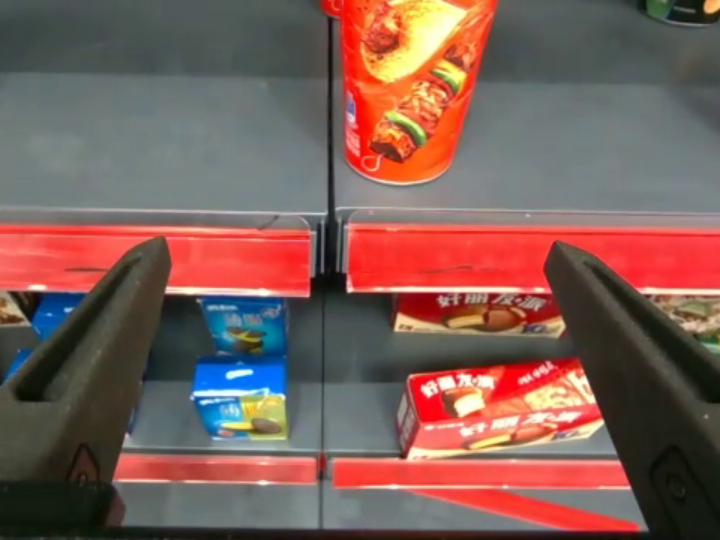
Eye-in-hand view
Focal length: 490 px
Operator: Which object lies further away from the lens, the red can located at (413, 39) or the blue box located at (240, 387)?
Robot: blue box
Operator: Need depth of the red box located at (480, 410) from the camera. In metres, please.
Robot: 0.499
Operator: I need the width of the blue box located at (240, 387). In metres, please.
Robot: 0.094
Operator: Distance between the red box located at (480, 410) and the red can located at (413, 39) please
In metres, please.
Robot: 0.389
